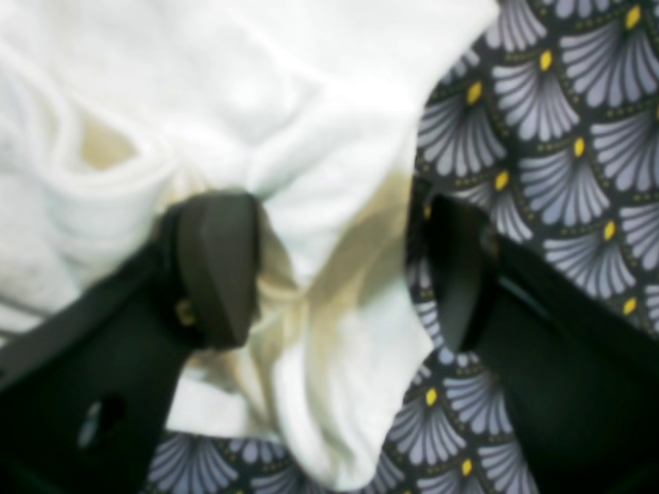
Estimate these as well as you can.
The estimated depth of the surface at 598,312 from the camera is 63 millimeters.
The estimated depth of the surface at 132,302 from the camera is 72 millimeters.
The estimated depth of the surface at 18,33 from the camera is 99 millimeters.
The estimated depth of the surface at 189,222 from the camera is 80 millimeters.
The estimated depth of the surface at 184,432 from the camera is 129 millimeters.
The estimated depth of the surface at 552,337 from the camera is 64 millimeters.
